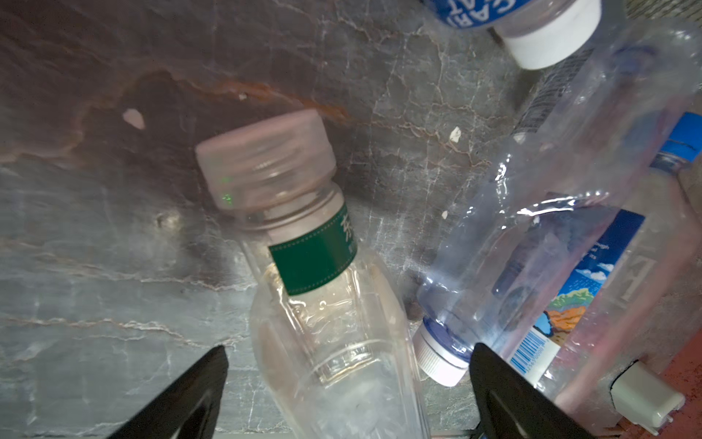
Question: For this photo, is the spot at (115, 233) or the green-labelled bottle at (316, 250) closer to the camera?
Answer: The green-labelled bottle at (316, 250)

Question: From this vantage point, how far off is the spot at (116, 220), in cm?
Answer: 9.6 centimetres

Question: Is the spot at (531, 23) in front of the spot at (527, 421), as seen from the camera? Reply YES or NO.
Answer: NO

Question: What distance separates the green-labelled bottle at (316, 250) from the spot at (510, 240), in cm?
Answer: 10.3 centimetres

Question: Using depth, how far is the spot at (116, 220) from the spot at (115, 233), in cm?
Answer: 0.5 centimetres

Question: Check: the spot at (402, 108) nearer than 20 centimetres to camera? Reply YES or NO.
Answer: YES

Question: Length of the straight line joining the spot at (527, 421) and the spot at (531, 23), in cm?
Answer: 12.4 centimetres

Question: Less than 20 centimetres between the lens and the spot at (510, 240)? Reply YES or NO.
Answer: YES

